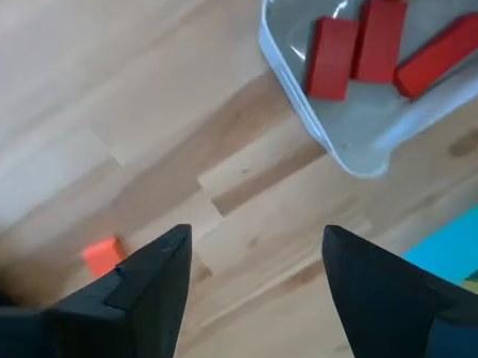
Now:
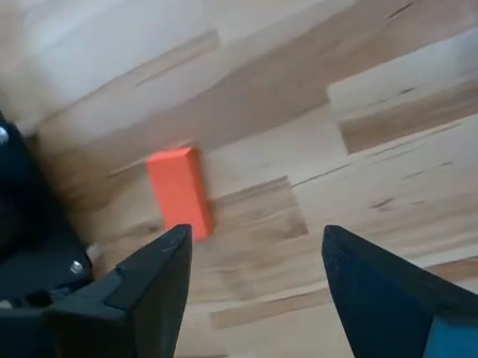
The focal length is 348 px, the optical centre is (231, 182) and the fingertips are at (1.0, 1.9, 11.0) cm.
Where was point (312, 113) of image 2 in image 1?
[192, 197]
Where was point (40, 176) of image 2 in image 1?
out of view
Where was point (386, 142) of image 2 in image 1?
[243, 204]
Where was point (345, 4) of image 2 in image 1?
[196, 127]
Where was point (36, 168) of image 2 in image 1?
out of view
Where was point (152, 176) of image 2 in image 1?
[89, 264]
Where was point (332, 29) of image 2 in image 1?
[191, 143]
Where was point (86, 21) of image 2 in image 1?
[12, 166]
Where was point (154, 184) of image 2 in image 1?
[91, 270]
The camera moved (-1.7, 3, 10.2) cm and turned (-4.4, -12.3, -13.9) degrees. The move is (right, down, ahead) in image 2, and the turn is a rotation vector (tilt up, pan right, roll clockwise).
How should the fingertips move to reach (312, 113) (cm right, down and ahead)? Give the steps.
Match in image 1: (192, 197)
Lens distortion: small
Without the rotation = (192, 197) rotated by (4.4, 12.3, 13.9) degrees = (267, 170)
Parallax in y = 170 - 113 = 57 px
Pixels from centre = 170 - 182 = -12 px
Depth = (focal length · move down - pixels from centre · move ahead) / parallax = (348 · 3 - (-12) · 10.2) / 57 = (1044 - (-122.4)) / 57 = 1166.4 / 57 = 20.5 cm
Right of the camera = (x - centre x) · depth / focal length = (312 - 231) · 20.5 / 348 = 4.8 cm
Down from the camera = (y - centre y) · depth / focal length = (113 - 182) · 20.5 / 348 = -4.1 cm
Offset = (right, down, depth) - fingertips = (4.8, -4.1, 20.5) - (1.0, 1.9, 11.0) = (3.8, -6.0, 9.5) cm
Would the fingertips close on that exact spot? no
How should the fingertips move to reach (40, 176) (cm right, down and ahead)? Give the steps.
Match in image 1: out of view, so can't triangulate
Depth by eye ≈ 24.6 cm
Right of the camera ≈ -13.7 cm
Down from the camera ≈ -0.4 cm
Offset = (right, down, depth) - fingertips = (-13.7, -0.4, 24.6) - (1.0, 1.9, 11.0) = (-14.7, -2.3, 13.6) cm
Would the fingertips close on that exact spot? no
